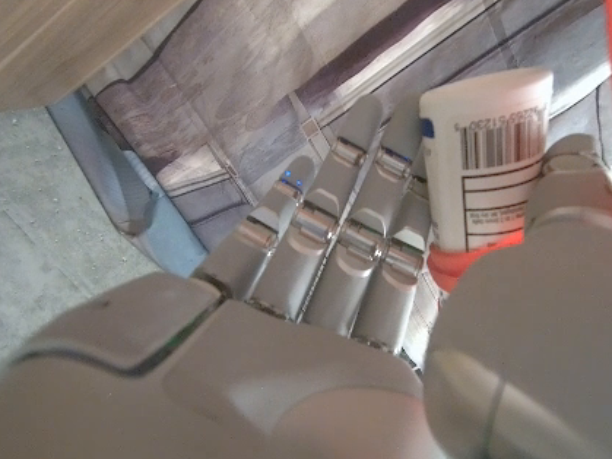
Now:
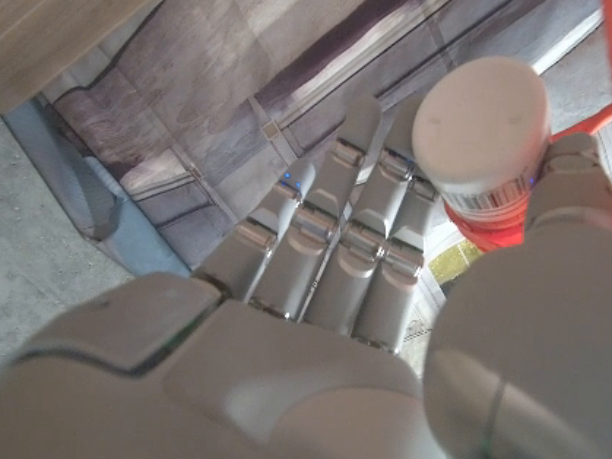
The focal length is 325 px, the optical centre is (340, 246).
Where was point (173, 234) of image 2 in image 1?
[205, 232]
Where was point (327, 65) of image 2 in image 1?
[375, 59]
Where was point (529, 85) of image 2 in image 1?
moved
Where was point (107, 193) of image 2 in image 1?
[143, 188]
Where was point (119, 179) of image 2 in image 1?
[155, 174]
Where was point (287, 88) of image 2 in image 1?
[329, 84]
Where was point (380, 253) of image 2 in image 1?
moved
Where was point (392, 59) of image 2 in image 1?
[445, 53]
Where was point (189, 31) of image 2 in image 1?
[232, 23]
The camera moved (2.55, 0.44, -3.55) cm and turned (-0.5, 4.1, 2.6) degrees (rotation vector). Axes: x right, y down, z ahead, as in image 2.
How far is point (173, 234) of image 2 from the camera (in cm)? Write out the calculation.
Match in image 1: (205, 232)
Lens distortion: small
With the camera's turn undone = (205, 232) rotated by (0.5, -4.1, -2.6) degrees = (176, 236)
Disparity in x = 176 - 173 = 3 px, too small to triangulate
Estimated depth ≈ 64.5 cm
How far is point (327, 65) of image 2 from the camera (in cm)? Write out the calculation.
Match in image 1: (375, 59)
Lens distortion: small, but non-square pixels can throw off triangulation
Estimated depth ≈ 52.5 cm
